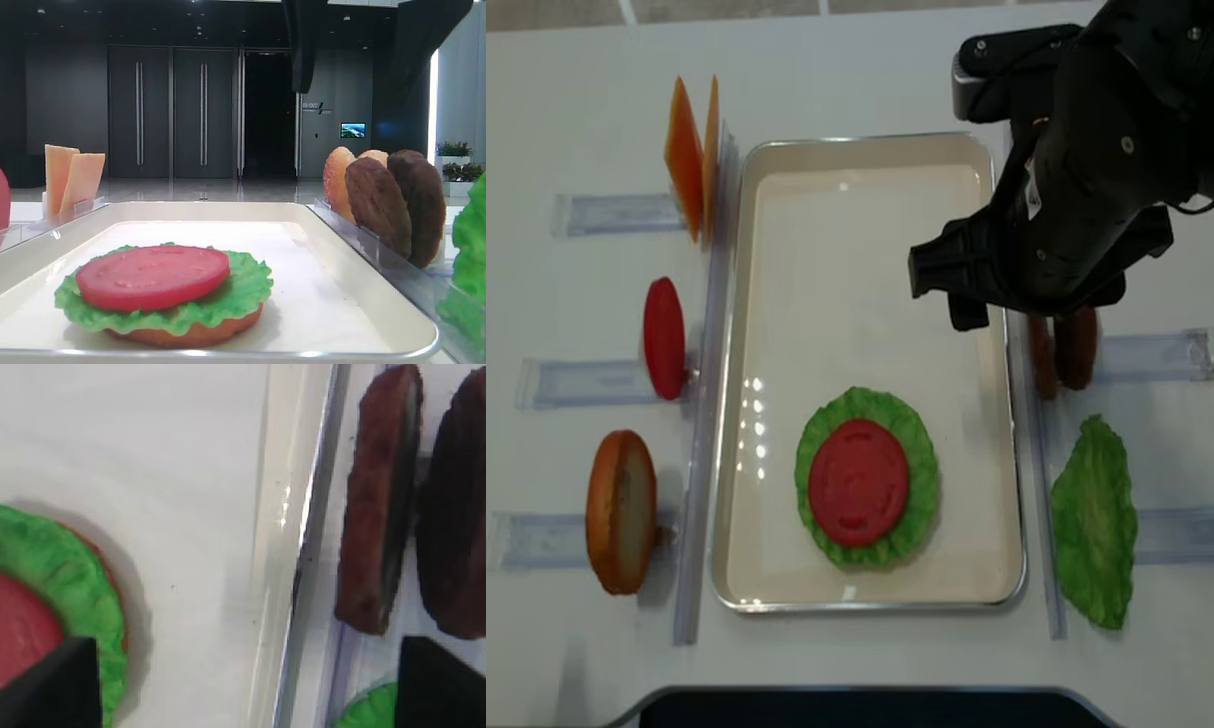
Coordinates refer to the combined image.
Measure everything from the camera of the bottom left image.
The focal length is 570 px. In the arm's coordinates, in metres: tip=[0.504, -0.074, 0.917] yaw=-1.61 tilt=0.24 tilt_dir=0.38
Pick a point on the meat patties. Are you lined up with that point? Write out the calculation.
Meat patties: pixel (441, 505)
Going straight down, the gripper lands at: (276, 567)
Gap right in the picture ≈ 0.060 m
Gap up in the picture ≈ 0.031 m
Picture right, in the arm's axes = (cos(yaw), sin(yaw)) = (cos(-1.61), sin(-1.61)) = (-0.039, -0.999)
Picture up, in the arm's axes = (-sin(yaw), cos(yaw)) = (0.999, -0.039)
Move = gap right * picture right + gap up * picture up = 0.060 * (-0.039, -0.999) + 0.031 * (0.999, -0.039) = (0.029, -0.061) m
New position = tip + move = (0.504, -0.074) + (0.029, -0.061) = (0.533, -0.135) m
Distance to move = sqrt(0.029^2 + (-0.061)^2) = 0.068 m
Lined up (within 0.02 m)? 0.068 >= 0.02, so no
